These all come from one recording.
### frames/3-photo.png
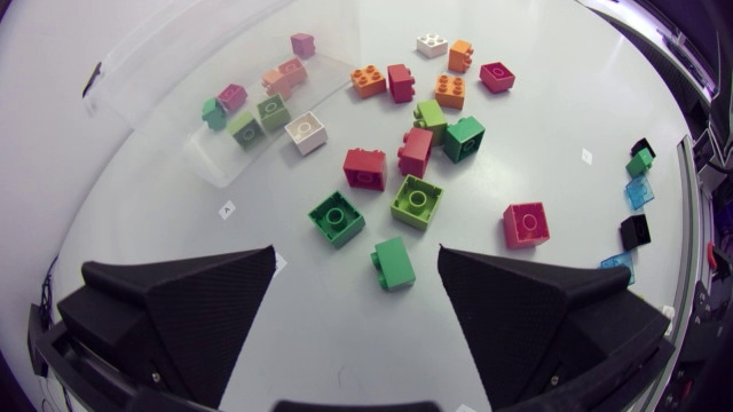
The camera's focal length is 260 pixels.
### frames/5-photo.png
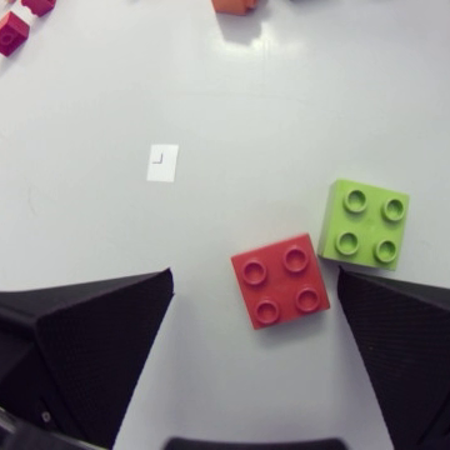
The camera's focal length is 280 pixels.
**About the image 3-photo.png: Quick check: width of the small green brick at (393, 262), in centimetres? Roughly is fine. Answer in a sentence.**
From the image, the width of the small green brick at (393, 262) is estimated at 2 centimetres.

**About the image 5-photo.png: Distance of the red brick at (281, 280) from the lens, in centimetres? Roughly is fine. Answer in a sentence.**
Measured from the camera, the red brick at (281, 280) is 10 centimetres away.

